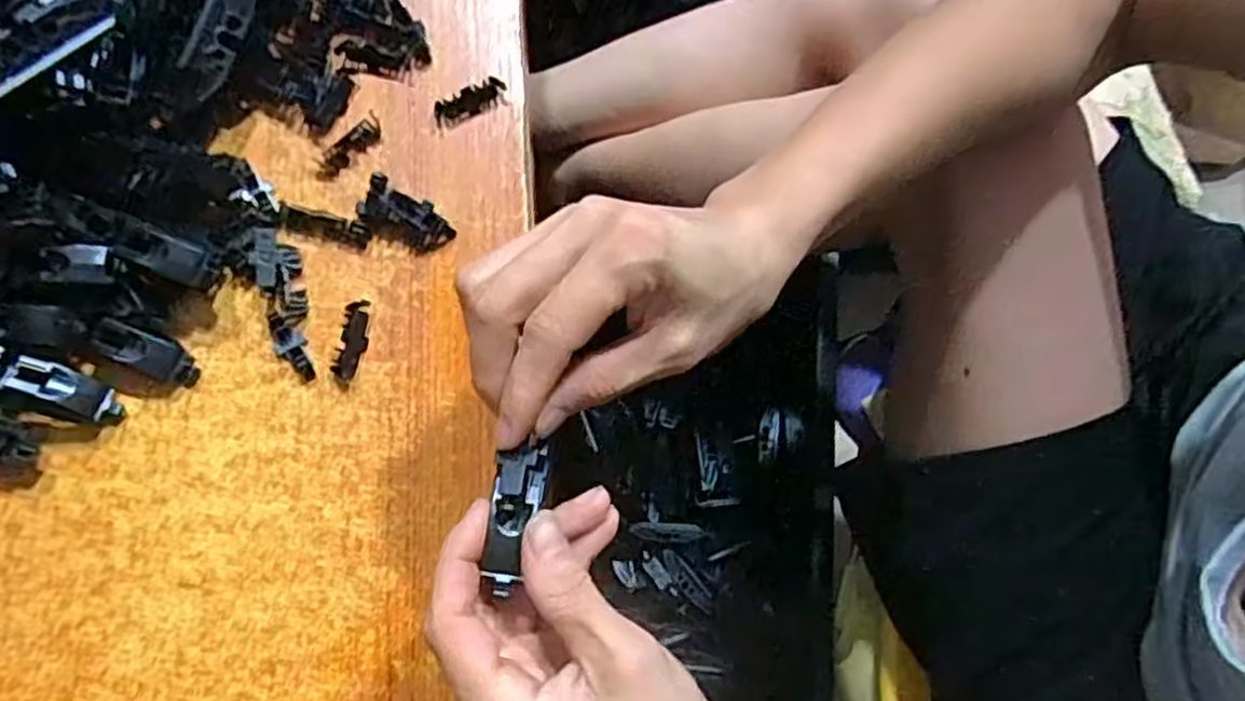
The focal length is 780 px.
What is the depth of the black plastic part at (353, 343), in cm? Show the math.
Endpoints: (363, 300), (342, 387)
Actual span ~ 4.0 cm
Apparent span = sqrt((363 - 342)**2 + (387 - 300)**2) = 89 px
Depth = focal length * actual span / apparent span = 780 * 4.0 / 89 = 35.1 cm
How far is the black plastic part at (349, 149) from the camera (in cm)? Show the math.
Endpoints: (318, 174), (379, 122)
Actual span ~ 3.8 cm
Apparent span = sqrt((379 - 318)**2 + (174 - 122)**2) = 80 px
Depth = focal length * actual span / apparent span = 780 * 3.8 / 80 = 37.0 cm
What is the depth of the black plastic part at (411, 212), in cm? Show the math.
Endpoints: (368, 186), (454, 238)
Actual span ~ 4.6 cm
Apparent span = sqrt((454 - 368)**2 + (238 - 186)**2) = 100 px
Depth = focal length * actual span / apparent span = 780 * 4.6 / 100 = 35.9 cm
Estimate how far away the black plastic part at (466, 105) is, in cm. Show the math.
Endpoints: (434, 117), (506, 85)
Actual span ~ 3.8 cm
Apparent span = sqrt((506 - 434)**2 + (117 - 85)**2) = 79 px
Depth = focal length * actual span / apparent span = 780 * 3.8 / 79 = 37.5 cm
